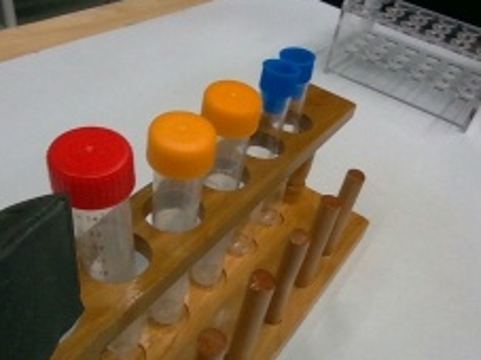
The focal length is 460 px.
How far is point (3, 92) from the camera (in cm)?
36.1
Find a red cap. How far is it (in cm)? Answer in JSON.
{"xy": [87, 155], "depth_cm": 11.8}
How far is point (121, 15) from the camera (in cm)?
56.0
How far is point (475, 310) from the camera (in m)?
0.269
